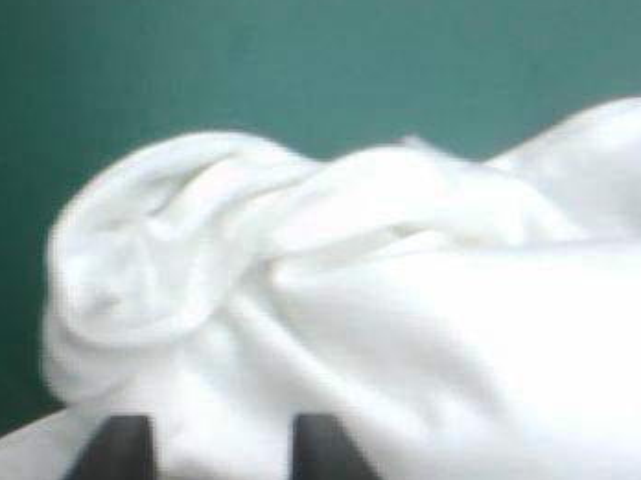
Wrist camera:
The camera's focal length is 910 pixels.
Input: Estimate the distance between the camera and the point at (56, 186).
[a] 43.4 cm [b] 19.9 cm
Output: b
Input: Distance, the point at (509, 59) to the point at (210, 83)?
[a] 4.3 cm [b] 2.7 cm [c] 6.8 cm [d] 10.7 cm
Output: c
Input: Which of these is closer to the viewer: the point at (210, 83) or the point at (133, 477)?
[a] the point at (210, 83) [b] the point at (133, 477)
Output: b
Input: From the point at (343, 70), how far is the point at (275, 43)?
Output: 1.7 cm
Input: Looking at this photo, what's the depth of the point at (275, 43)?
[a] 20.8 cm [b] 82.7 cm [c] 41.5 cm
Output: a
Input: For this image, determine the depth of the point at (343, 70).
[a] 99.1 cm [b] 59.0 cm [c] 20.9 cm [d] 35.1 cm
Output: c
Input: I'd like to know the distance between the point at (133, 477) and the point at (218, 45).
[a] 13.1 cm [b] 22.4 cm [c] 38.4 cm [d] 7.7 cm
Output: a
